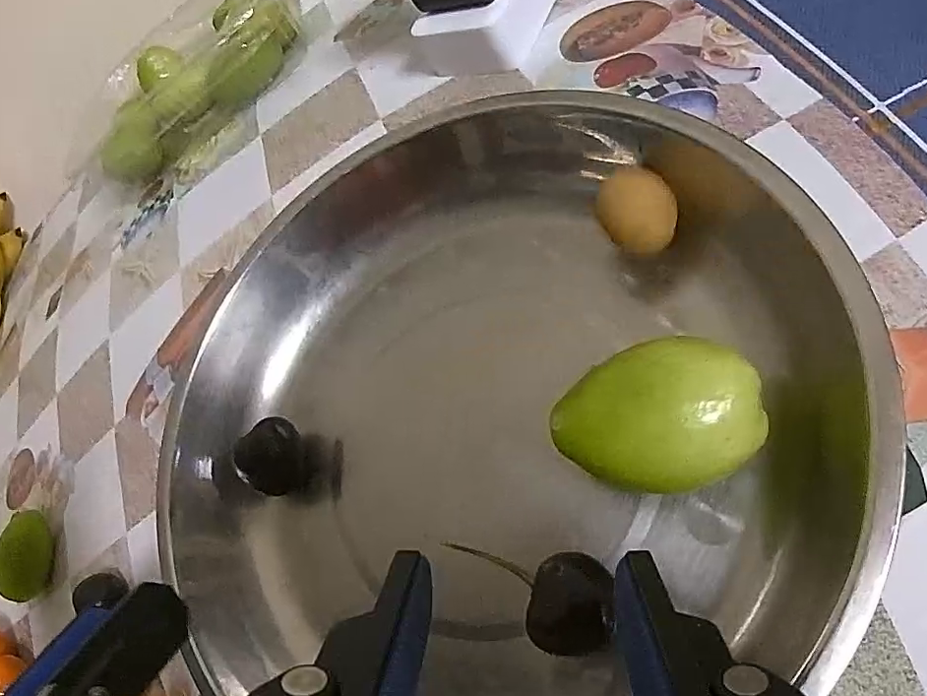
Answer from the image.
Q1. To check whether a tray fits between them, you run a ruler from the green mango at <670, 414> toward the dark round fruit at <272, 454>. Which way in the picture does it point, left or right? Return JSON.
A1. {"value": "left"}

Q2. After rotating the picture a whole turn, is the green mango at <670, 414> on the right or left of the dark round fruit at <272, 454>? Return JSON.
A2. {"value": "right"}

